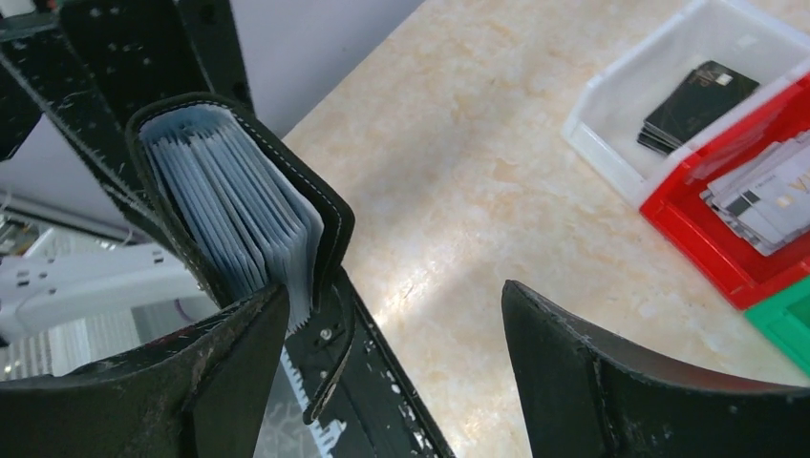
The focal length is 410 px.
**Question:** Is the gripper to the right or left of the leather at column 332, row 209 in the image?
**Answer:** right

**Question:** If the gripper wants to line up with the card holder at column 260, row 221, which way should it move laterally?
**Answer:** left

